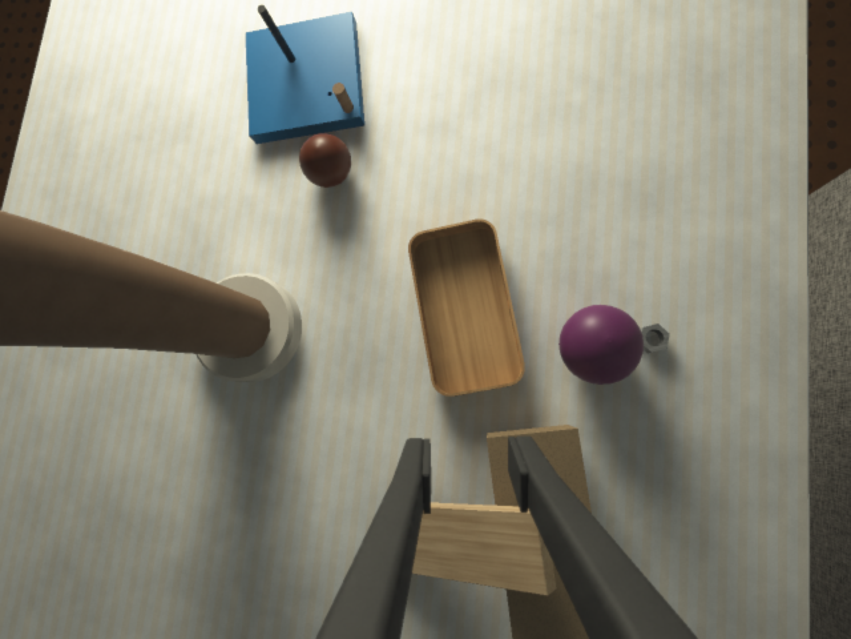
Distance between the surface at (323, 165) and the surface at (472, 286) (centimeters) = 15.3
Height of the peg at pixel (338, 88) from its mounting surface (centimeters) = 2.7
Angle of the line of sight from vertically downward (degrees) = 12
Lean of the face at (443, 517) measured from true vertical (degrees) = 59
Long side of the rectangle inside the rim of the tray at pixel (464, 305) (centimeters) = 12.7
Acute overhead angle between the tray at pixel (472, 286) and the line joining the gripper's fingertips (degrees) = 81
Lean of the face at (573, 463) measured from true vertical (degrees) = 90
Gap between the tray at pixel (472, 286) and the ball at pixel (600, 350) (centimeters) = 2.6
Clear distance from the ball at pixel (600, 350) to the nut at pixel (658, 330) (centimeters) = 0.9
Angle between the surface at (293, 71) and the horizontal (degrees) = 0
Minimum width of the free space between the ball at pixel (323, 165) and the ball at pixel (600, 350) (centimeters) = 21.4
